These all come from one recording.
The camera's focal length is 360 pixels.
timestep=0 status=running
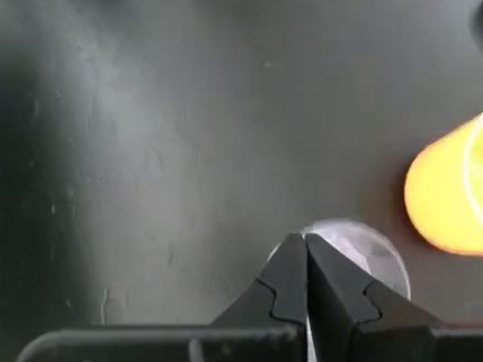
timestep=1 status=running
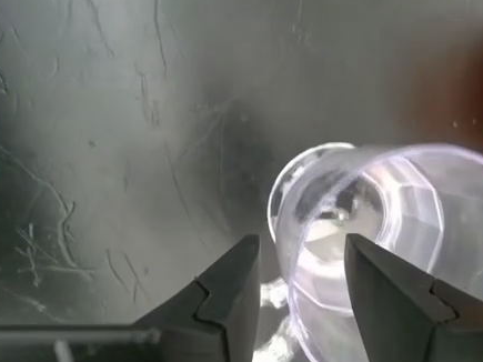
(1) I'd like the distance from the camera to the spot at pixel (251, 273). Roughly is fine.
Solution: About 80 mm
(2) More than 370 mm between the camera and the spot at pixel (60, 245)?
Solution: No
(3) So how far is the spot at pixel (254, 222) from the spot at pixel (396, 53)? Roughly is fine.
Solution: About 106 mm
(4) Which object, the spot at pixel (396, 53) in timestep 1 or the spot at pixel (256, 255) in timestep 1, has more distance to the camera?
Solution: The spot at pixel (396, 53) in timestep 1
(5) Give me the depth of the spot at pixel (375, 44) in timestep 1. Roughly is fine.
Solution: About 167 mm
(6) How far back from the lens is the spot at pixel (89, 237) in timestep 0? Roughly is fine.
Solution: About 264 mm
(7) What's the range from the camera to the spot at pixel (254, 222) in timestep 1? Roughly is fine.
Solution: About 177 mm
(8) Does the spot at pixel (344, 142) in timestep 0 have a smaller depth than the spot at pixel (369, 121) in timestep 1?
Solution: No
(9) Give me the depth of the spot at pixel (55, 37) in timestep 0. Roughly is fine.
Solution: About 294 mm
